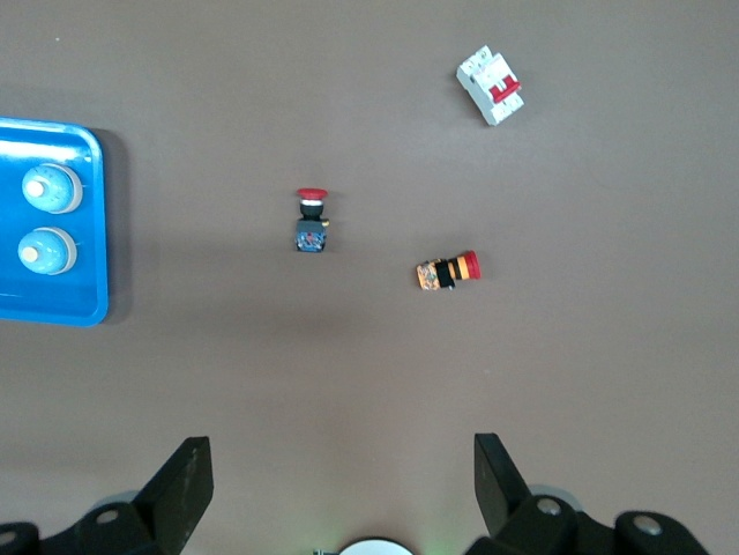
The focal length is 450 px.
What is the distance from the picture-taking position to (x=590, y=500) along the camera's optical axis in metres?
0.653

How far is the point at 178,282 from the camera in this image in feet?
2.010

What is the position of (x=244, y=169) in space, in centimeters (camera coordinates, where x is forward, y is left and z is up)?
(57.6, 16.5, 14.2)

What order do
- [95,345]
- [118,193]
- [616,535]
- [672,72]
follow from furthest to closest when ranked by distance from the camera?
[95,345], [118,193], [672,72], [616,535]

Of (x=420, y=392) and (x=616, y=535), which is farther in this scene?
(x=420, y=392)

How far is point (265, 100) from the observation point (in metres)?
0.557

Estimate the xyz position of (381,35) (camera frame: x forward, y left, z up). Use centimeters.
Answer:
(53.5, -1.1, 29.4)

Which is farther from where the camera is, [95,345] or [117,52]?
[95,345]

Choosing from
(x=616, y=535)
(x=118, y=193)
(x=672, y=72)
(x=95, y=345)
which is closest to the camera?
(x=616, y=535)

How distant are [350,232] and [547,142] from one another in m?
0.272

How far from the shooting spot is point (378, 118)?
55.5 centimetres

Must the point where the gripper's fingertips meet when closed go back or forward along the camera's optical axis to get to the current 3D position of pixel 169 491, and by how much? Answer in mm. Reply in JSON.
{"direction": "back", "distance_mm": 46}

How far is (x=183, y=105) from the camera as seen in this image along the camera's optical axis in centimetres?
56.2

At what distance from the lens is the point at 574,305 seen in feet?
1.947

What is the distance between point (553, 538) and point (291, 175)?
53.6 centimetres

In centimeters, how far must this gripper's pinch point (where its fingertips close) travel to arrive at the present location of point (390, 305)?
44.4

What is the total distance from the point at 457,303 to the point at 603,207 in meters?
0.220

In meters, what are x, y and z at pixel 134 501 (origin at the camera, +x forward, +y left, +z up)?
(0.113, 0.061, -0.057)

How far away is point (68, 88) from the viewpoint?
1.852 feet

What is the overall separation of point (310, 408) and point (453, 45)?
51.5 cm

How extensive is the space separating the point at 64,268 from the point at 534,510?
677 mm

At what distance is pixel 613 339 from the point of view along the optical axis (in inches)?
23.64

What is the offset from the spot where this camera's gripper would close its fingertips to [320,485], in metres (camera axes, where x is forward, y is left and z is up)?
(0.505, 0.067, -0.249)

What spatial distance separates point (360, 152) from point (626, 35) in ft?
1.120

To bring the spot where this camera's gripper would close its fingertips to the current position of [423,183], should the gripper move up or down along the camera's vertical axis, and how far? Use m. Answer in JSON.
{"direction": "up", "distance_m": 0.182}

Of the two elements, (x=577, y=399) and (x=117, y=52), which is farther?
(x=577, y=399)

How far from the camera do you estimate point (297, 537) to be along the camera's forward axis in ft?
2.267
